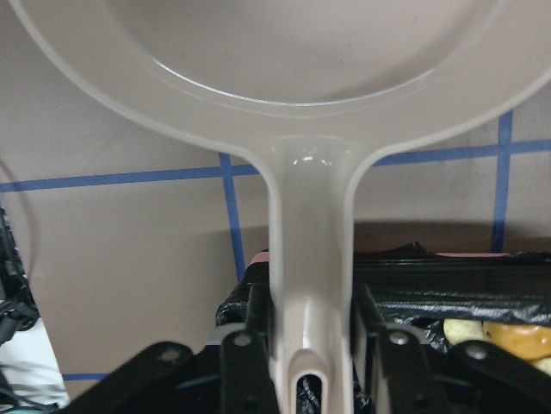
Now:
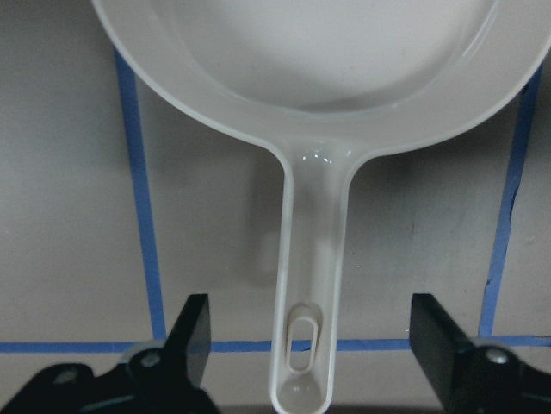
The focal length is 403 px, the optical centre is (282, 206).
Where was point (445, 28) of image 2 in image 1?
out of view
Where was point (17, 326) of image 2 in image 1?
[124, 159]
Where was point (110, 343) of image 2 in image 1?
[191, 169]
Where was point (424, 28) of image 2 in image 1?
out of view
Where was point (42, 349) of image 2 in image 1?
[143, 178]
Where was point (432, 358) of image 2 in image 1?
on the gripper
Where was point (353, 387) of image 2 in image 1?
[388, 201]
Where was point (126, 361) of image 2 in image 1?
on the gripper
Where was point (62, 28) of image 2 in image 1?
out of view
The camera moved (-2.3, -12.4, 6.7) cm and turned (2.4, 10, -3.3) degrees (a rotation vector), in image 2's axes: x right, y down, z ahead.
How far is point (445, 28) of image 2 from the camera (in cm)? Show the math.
Same point in image 1: out of view, so can't triangulate
Depth by eye: about 22.6 cm
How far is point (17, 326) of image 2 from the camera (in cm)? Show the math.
Same point in image 1: (124, 159)
Lens distortion: small
With the camera's turn undone = (124, 159) rotated by (-2.4, -10, 3.3) degrees = (40, 161)
Disparity in y = 161 - 326 = -165 px
Pixels from centre = 161 - 206 = -45 px
Depth = (focal length * move down - pixels from centre * move ahead) / disparity = (403 * (-12.4) - (-45) * 6.7) / (-165) = (-4997.2 - (-301.5)) / (-165) = -4695.7 / (-165) = 28.5 cm
